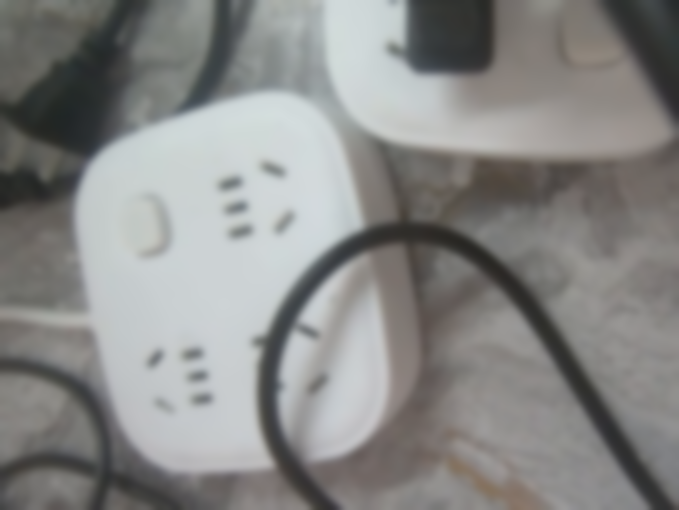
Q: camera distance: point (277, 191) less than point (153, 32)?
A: Yes
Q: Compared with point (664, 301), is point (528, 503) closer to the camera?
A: No
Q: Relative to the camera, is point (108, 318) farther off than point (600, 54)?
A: Yes
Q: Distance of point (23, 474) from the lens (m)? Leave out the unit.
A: 0.250
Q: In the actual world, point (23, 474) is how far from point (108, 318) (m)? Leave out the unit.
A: 0.116
